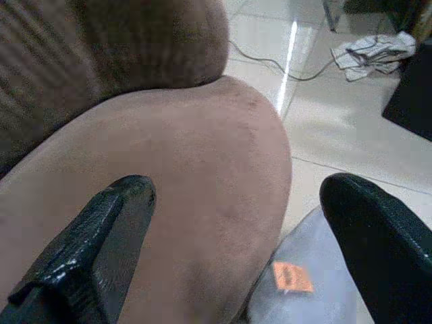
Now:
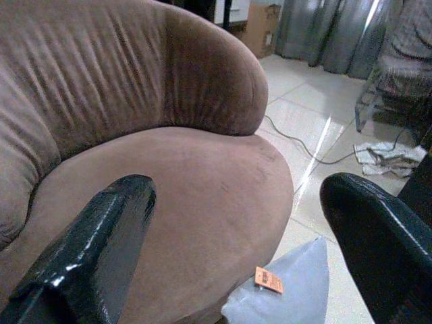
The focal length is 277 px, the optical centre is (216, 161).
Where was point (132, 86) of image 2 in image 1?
[42, 59]
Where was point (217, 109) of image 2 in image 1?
[167, 58]
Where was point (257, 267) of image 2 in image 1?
[274, 264]
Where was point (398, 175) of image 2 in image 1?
[385, 71]
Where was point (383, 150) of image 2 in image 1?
[365, 48]
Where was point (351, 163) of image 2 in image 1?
[332, 72]
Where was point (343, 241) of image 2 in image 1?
on the gripper
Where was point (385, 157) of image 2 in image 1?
[368, 55]
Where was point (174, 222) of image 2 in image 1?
[156, 239]
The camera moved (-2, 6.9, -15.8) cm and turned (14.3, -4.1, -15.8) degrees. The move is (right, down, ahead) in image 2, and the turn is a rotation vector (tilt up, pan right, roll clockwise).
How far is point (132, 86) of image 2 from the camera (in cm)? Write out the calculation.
Match in image 1: (42, 59)
Lens distortion: small
Corrected for the turn = (42, 59) rotated by (-14.3, 4.1, 15.8) degrees = (101, 98)
Disparity in x = 101 - 132 = -31 px
Pixels from centre = 101 - 216 = -115 px
Depth = (focal length · move right - pixels from centre · move ahead) / disparity = (277 · (-2) - (-115) · (-15.8)) / (-31) = (-554 - 1817) / (-31) = -2371 / (-31) = 76.5 cm
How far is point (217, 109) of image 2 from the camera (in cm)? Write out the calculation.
Match in image 1: (167, 58)
Lens distortion: small
Corrected for the turn = (167, 58) rotated by (-14.3, 4.1, 15.8) degrees = (208, 125)
Disparity in y = 125 - 109 = 16 px
Pixels from centre = 125 - 161 = -36 px
Depth = (focal length · move down - pixels from centre · move ahead) / disparity = (277 · 6.9 - (-36) · (-15.8)) / 16 = (1911.3 - 568.8) / 16 = 1342.5 / 16 = 83.9 cm
